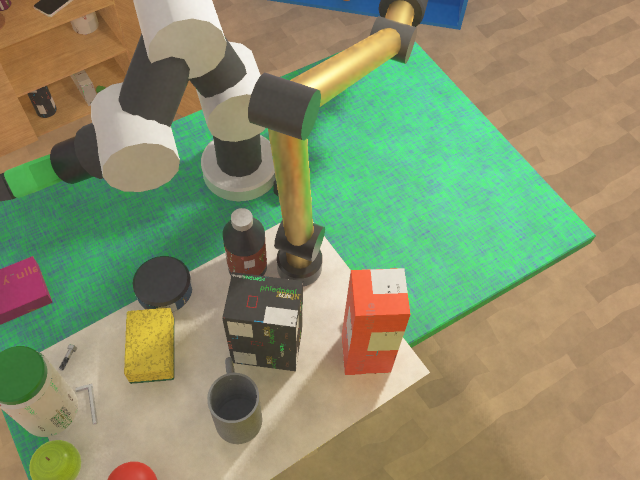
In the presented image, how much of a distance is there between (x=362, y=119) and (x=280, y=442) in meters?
0.59

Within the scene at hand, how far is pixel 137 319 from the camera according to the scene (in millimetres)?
998

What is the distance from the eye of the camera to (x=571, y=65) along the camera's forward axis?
2.44 metres

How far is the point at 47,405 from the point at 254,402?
0.27m

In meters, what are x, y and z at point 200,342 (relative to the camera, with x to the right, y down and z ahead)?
(-0.175, 0.150, 1.023)

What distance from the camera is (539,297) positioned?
1972 mm

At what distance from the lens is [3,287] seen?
1.03 meters

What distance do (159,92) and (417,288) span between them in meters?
0.49

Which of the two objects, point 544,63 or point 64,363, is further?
point 544,63

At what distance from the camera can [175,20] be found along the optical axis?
32.21 inches

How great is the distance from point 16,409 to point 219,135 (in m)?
0.45

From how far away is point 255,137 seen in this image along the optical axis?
107.7 centimetres

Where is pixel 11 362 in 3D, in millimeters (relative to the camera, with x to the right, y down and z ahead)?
(-374, 149, 845)

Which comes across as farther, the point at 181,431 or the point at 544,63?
the point at 544,63

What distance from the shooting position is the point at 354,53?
0.85 metres

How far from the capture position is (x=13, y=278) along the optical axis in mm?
1038

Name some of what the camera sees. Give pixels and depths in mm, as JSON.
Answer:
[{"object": "hex key", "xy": [91, 400], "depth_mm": 968}, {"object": "box", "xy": [264, 320], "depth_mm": 874}]
